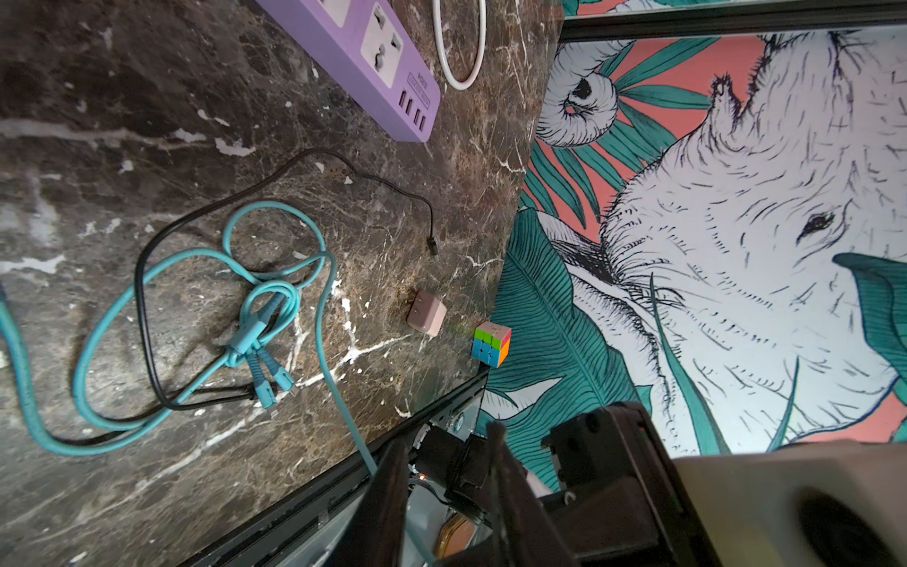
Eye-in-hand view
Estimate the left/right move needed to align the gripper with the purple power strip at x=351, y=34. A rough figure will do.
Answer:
Left by 2 inches
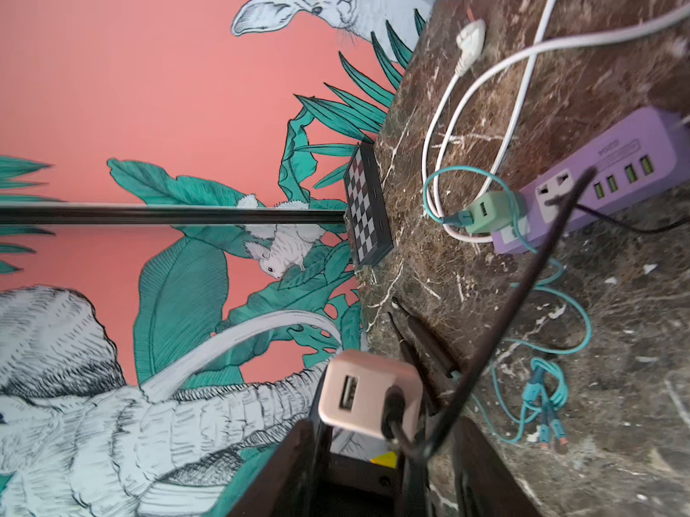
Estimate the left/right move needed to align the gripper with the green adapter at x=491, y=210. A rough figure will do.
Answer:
Right by 4 inches
